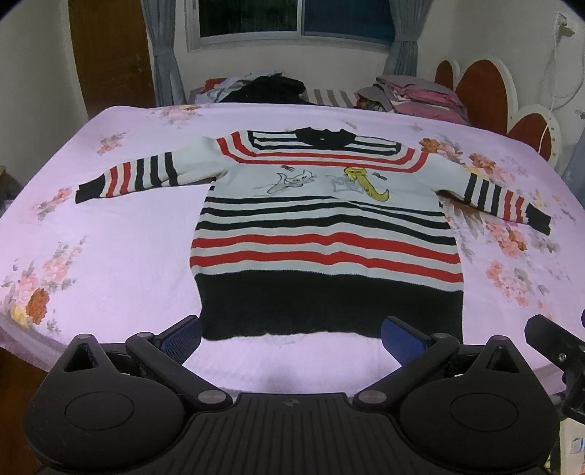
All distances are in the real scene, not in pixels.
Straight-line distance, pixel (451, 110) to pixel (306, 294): 140.8 cm.
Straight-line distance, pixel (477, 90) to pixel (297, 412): 196.1 cm.
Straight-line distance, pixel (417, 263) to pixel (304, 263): 17.3 cm.
